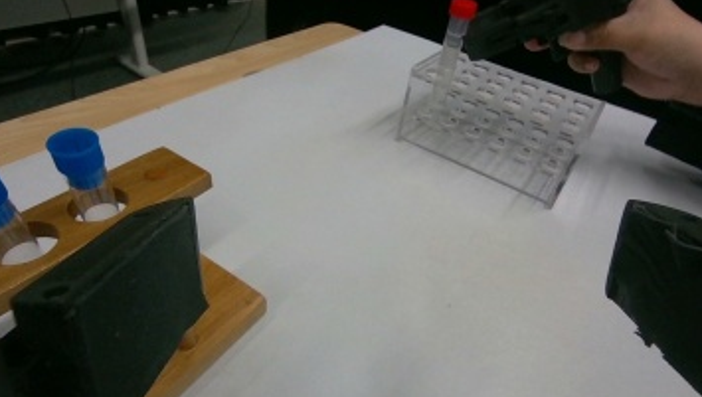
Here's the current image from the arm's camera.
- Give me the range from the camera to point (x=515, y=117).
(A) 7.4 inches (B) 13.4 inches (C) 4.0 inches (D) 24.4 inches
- B
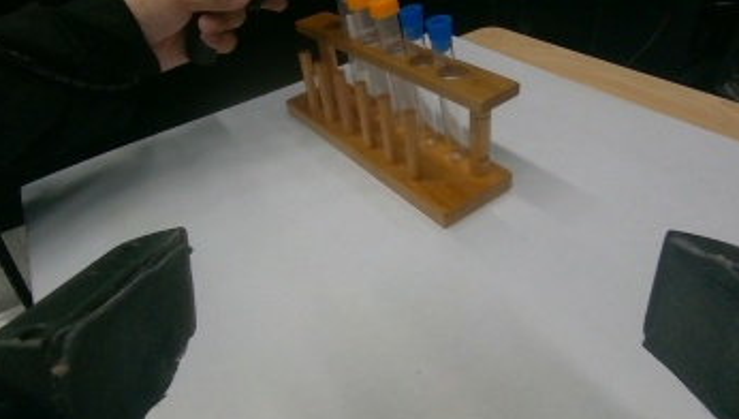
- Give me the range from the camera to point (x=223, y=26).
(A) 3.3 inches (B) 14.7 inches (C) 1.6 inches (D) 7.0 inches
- B
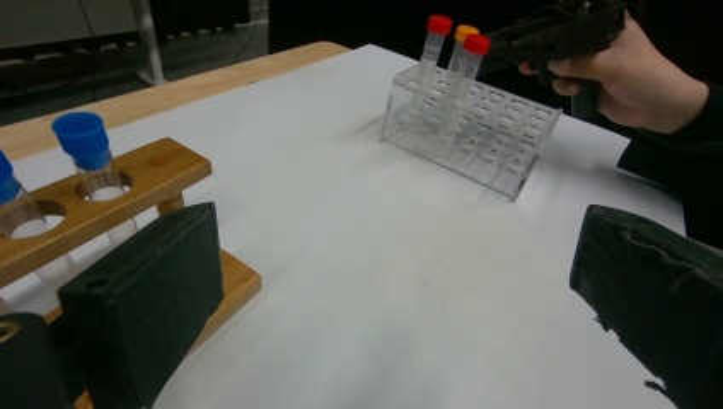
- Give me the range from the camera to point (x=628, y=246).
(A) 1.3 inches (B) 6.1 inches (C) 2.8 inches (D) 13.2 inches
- C
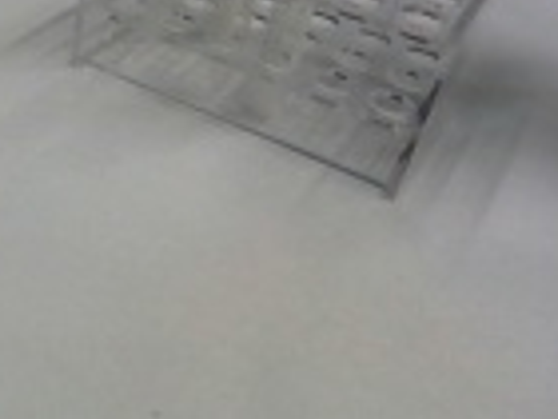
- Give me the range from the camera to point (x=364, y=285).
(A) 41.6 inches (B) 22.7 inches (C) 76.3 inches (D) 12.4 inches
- D
